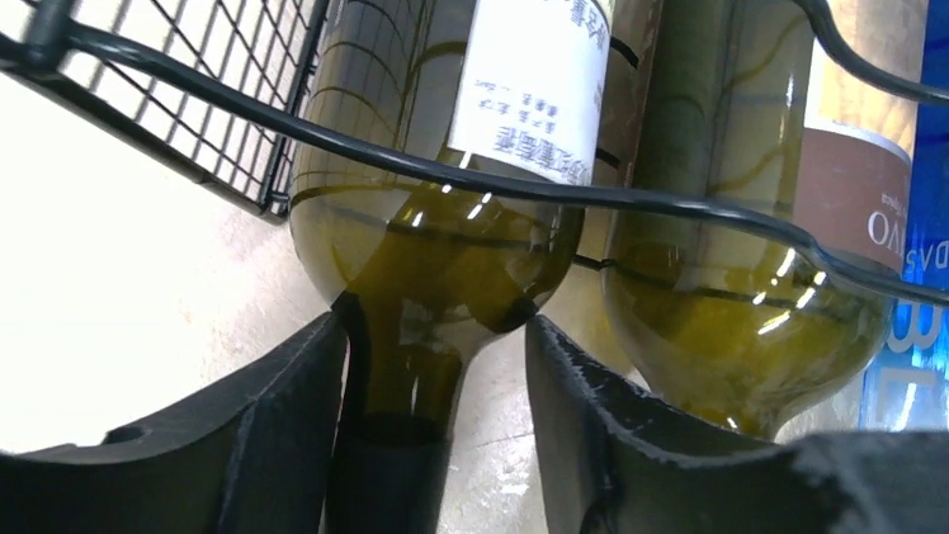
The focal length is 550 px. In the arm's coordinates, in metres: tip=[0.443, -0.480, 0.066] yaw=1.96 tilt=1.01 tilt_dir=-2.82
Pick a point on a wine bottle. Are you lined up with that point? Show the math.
Wine bottle: at (451, 242)
Where the gripper would land if lowered straight down: (434, 323)
Gap right in the image ~ 0.000 m
Gap up in the image ~ 0.015 m
Image right, in the arm's axes = (cos(yaw), sin(yaw)) = (cos(1.96), sin(1.96)) = (-0.379, 0.925)
Image up, in the arm's axes = (-sin(yaw), cos(yaw)) = (-0.925, -0.379)
Move = gap right * image right + gap up * image up = 0.000 * (-0.379, 0.925) + 0.015 * (-0.925, -0.379) = (-0.014, -0.006) m
Goal = tip + move = (0.443, -0.480) + (-0.014, -0.006) = (0.429, -0.486) m
Length of the move = sqrt((-0.014)**2 + (-0.006)**2) = 0.015 m
Lined up (within 0.02 m)? 0.015 < 0.02, so yes
